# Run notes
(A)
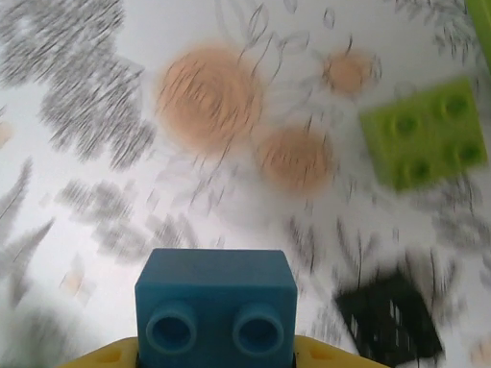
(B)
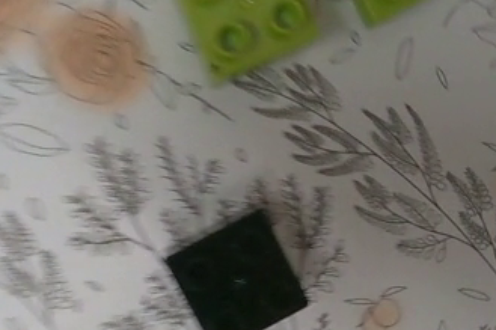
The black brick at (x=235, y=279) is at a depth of 0.165 meters.
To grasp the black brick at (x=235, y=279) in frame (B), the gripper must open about 0.030 meters.
